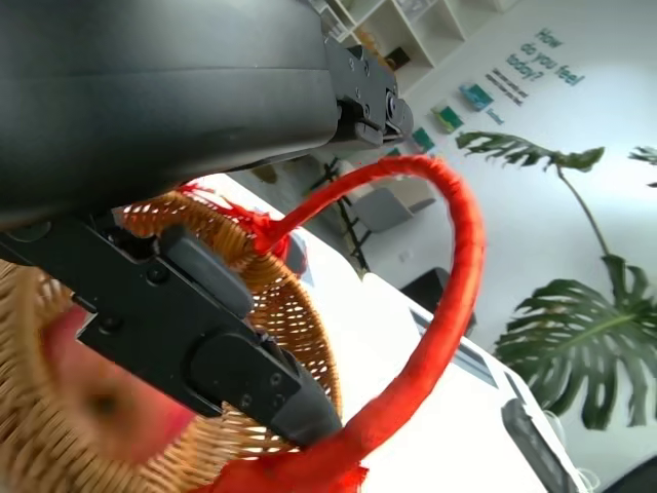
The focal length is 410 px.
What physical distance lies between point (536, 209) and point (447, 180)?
265.3 cm

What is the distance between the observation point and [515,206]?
2601 millimetres

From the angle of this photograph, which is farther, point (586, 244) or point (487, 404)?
point (586, 244)

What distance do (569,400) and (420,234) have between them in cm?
189.6

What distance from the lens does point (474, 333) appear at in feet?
8.055

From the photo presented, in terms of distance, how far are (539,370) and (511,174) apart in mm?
1789

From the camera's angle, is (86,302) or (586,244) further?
(586,244)

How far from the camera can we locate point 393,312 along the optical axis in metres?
0.652

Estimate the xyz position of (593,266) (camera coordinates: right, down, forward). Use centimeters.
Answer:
(139.9, 10.8, 217.3)

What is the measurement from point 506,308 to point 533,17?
229.1 centimetres

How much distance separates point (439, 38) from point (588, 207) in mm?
2124

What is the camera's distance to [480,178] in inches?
112.20

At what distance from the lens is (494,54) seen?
10.507ft

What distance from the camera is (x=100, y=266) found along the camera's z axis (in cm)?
8.2

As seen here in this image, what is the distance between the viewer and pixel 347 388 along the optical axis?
40.5 centimetres

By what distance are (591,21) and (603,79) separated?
0.531 meters

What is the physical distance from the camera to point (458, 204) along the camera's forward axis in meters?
0.142

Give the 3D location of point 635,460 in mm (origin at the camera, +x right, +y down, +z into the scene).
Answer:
(1307, 928, 1746)

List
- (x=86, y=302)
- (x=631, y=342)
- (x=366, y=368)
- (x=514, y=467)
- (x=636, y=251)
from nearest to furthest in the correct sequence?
(x=86, y=302)
(x=366, y=368)
(x=514, y=467)
(x=631, y=342)
(x=636, y=251)

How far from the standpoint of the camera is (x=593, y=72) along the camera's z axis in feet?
8.509

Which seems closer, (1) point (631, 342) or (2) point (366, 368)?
(2) point (366, 368)

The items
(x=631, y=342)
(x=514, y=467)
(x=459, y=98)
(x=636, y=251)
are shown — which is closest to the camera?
(x=514, y=467)

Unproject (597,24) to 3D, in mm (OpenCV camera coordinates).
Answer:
(1772, -1496, 2705)
